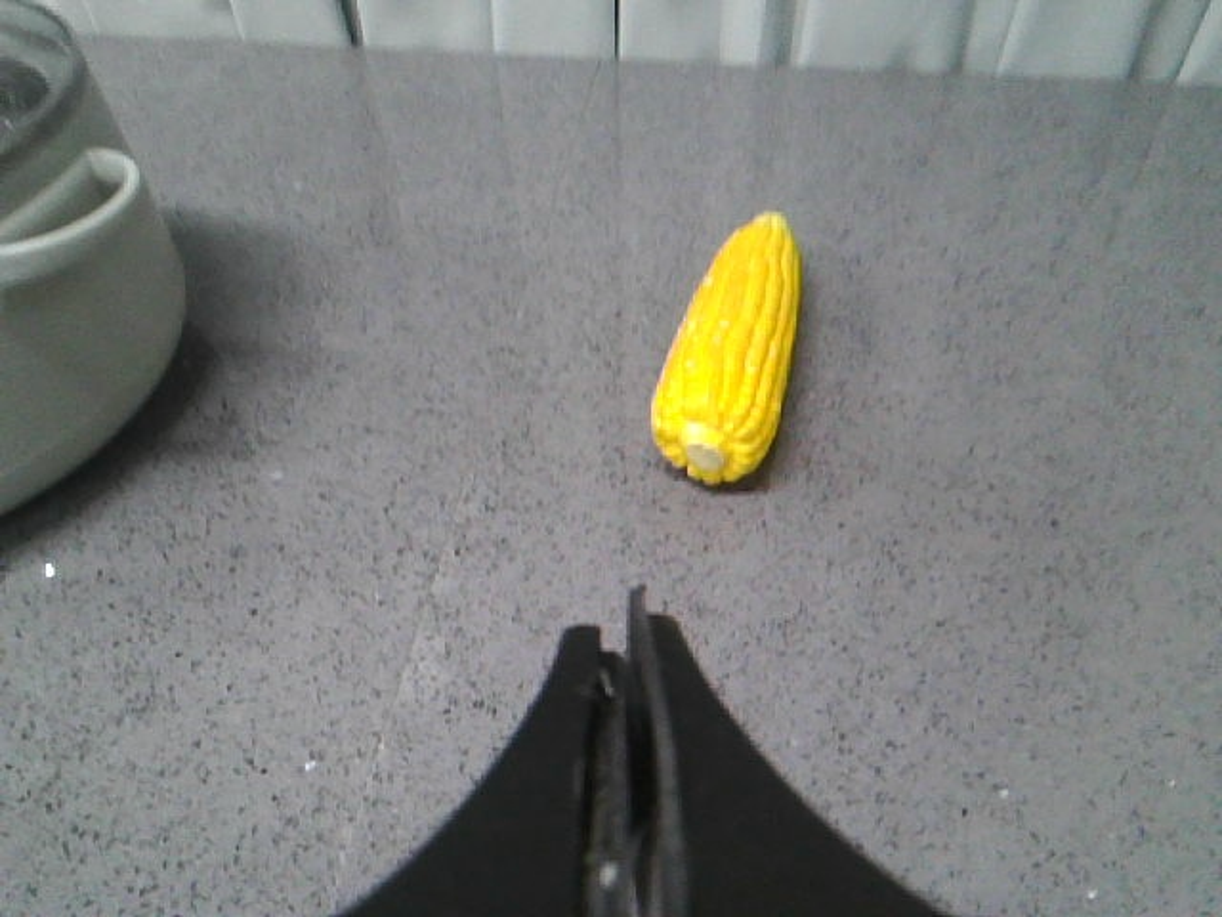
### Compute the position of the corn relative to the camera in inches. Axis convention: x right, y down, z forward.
[1.8, -0.9, 14.6]

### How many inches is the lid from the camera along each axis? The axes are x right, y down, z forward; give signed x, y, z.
[-8.7, -5.9, 14.7]

